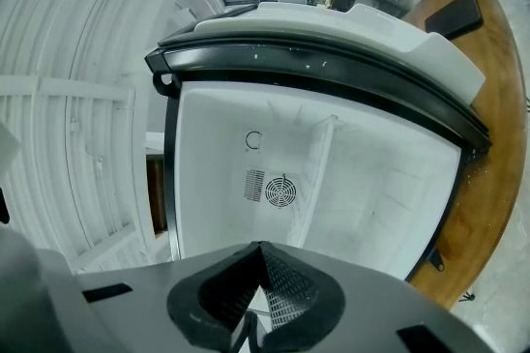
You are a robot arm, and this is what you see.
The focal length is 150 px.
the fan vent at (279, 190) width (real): 8.0 cm.
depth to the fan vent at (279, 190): 36.8 cm.
